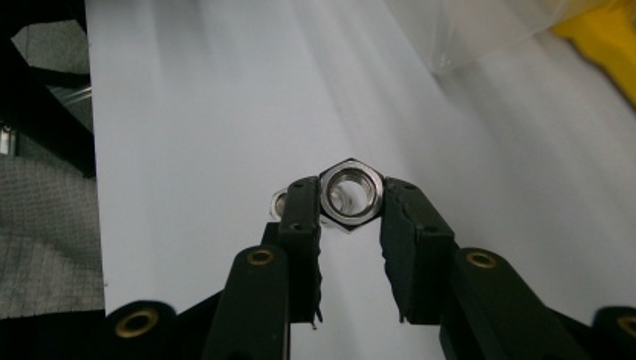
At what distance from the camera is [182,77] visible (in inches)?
9.79

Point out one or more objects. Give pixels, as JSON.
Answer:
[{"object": "shiny steel hex nut", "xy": [349, 195]}]

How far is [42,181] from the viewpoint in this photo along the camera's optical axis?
31.1cm

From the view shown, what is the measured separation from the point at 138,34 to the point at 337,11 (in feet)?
0.544

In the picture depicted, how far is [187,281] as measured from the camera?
7.56 inches

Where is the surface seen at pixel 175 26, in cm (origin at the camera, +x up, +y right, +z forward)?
(12.5, -11.7, 27.0)

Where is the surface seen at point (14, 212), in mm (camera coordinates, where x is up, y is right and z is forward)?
(-29, -270, 294)

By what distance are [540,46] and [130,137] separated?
11.01 inches

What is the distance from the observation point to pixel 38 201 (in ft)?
1.003

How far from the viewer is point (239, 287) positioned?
0.060 metres

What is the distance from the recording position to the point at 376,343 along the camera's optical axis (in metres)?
0.163

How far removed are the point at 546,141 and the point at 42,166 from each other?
16.31 inches

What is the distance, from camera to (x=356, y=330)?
16.7 cm

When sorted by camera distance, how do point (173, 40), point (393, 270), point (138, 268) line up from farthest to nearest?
point (173, 40) > point (138, 268) > point (393, 270)

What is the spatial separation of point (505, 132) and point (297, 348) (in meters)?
0.165

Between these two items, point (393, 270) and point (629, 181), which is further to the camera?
point (629, 181)

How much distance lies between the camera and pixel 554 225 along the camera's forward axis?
0.168 meters

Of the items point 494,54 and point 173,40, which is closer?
point 494,54
